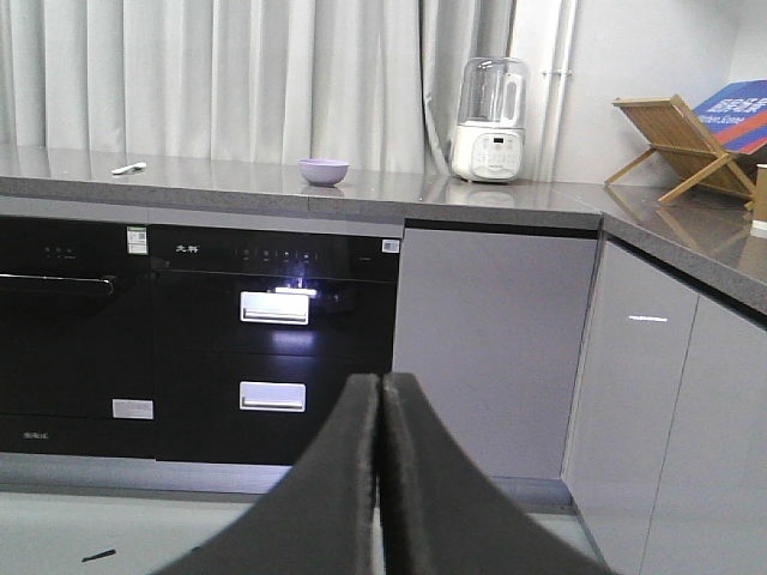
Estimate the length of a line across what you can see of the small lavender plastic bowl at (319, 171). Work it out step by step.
Actual size ≈ 11.4 cm
Edges: (300, 170), (346, 174)
Size in the image = √((346 − 300)² + (174 − 170)²) = 46 px
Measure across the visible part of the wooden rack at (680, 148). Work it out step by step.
Actual size ≈ 24.1 cm
Edges: (680, 97), (680, 194)
Size in the image = 194 − 97 = 97 px
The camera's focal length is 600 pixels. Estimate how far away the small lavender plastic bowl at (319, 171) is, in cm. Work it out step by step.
Distance from the camera = focal length × actual size / size in the image = 600 × 11.4 / 46 = 148.7 cm
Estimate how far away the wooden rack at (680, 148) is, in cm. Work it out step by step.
Distance from the camera = focal length × actual size / size in the image = 600 × 24.1 / 97 = 149.1 cm
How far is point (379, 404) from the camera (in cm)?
10.2
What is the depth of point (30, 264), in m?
1.41
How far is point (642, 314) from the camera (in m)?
1.20
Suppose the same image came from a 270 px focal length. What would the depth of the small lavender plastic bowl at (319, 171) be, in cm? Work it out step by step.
Distance from the camera = focal length × actual size / size in the image = 270 × 11.4 / 46 = 66.9 cm
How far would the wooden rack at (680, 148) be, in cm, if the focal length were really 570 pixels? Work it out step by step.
Distance from the camera = focal length × actual size / size in the image = 570 × 24.1 / 97 = 141.6 cm
